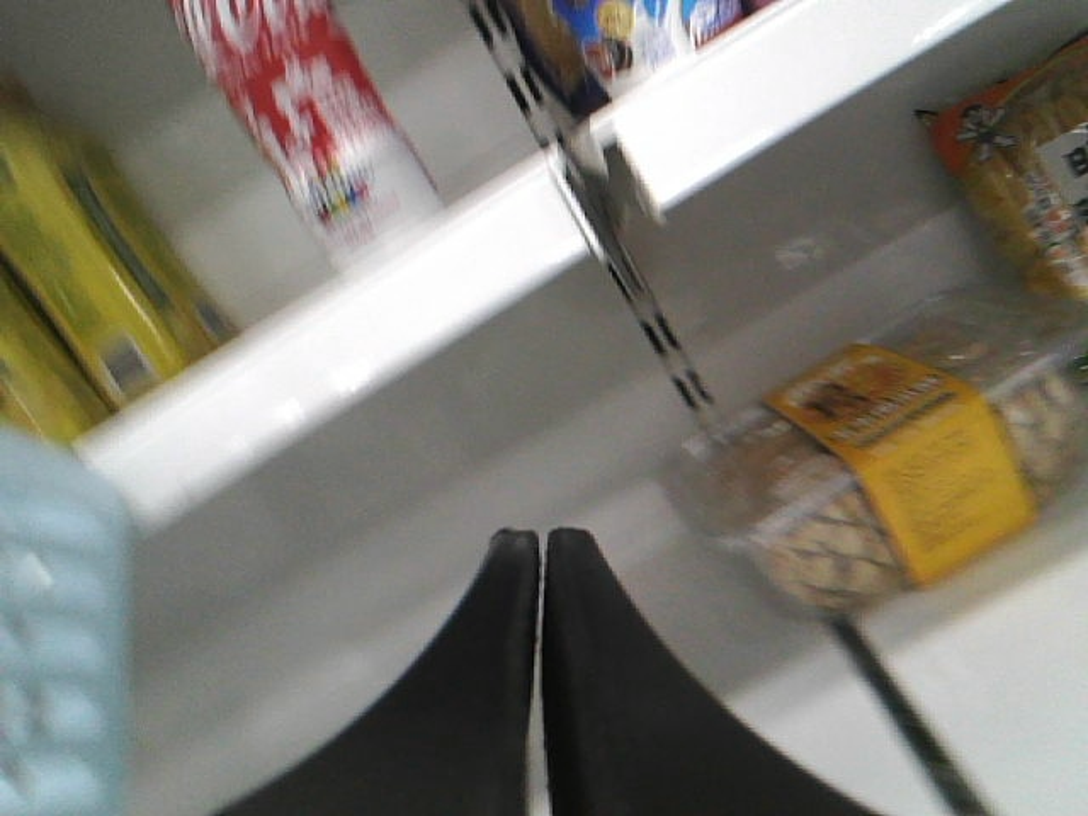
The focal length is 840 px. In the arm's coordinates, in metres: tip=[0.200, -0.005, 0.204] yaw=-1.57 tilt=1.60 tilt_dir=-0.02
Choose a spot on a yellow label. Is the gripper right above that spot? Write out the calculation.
Yellow label: at (884, 461)
Spot straight below the gripper: below the picture
Offset right in the picture ≈ 0.090 m
Offset up in the picture ≈ 0.286 m
Picture right, in the arm's axes = (cos(yaw), sin(yaw)) = (cos(-1.57), sin(-1.57)) = (0.001, -1.000)
Picture up, in the arm's axes = (-sin(yaw), cos(yaw)) = (1.000, 0.001)
Move = offset right × picture right + offset up × picture up = 0.090 × (0.001, -1.000) + 0.286 × (1.000, 0.001) = (0.286, -0.090) m
Target = tip + move = (0.200, -0.005) + (0.286, -0.090) = (0.486, -0.095) m
Distance to move = √(0.286² + (-0.090)²) = 0.300 m
Lined up (within 0.02 m)? 0.300 ≥ 0.02, so no
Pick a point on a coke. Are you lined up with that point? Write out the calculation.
Coke: at (315, 119)
Spot straight below the gripper: below the picture
Offset right in the picture ≈ -0.039 m
Offset up in the picture ≈ 0.215 m
Picture right, in the arm's axes = (cos(yaw), sin(yaw)) = (cos(-1.57), sin(-1.57)) = (0.001, -1.000)
Picture up, in the arm's axes = (-sin(yaw), cos(yaw)) = (1.000, 0.001)
Move = offset right × picture right + offset up × picture up = -0.039 × (0.001, -1.000) + 0.215 × (1.000, 0.001) = (0.215, 0.039) m
Target = tip + move = (0.200, -0.005) + (0.215, 0.039) = (0.415, 0.034) m
Distance to move = √(0.215² + 0.039²) = 0.219 m
Lined up (within 0.02 m)? 0.219 ≥ 0.02, so no
